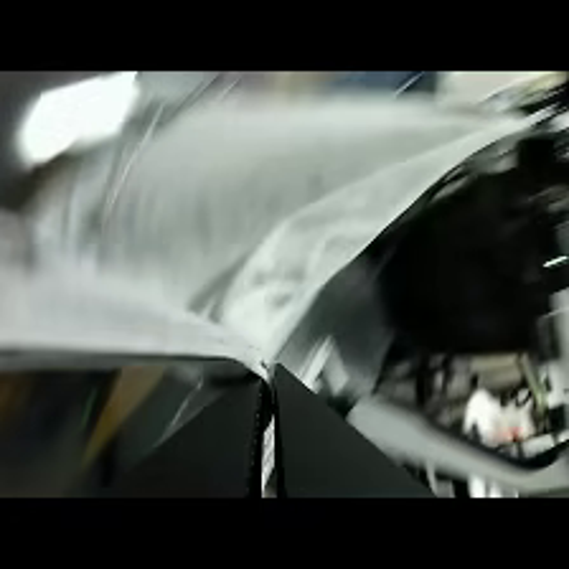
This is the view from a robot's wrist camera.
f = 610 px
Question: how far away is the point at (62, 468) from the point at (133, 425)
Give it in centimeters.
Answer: 10.2 centimeters

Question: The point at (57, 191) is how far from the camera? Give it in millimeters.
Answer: 583 millimeters

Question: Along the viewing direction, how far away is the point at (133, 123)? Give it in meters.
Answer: 0.695 meters

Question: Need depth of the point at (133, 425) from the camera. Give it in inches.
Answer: 25.1 inches

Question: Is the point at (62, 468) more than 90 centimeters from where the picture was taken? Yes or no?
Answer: No

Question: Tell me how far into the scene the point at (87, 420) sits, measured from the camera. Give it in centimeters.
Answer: 58.3 centimeters

